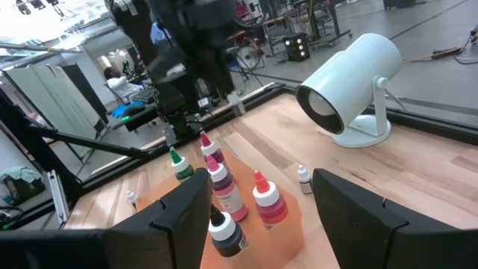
Suppose the camera faces due south. Is the black-tipped bottle located at (229, 241) on the east or west side of the white cylinder located at (334, 93)?
(A) west
(B) east
Answer:
B
If a robot told to pick up whichever of the white cylinder located at (334, 93) or the black-tipped bottle located at (229, 241) is on the right grabbed the wrong one, which did it grab?
(A) the white cylinder
(B) the black-tipped bottle
Answer:
B
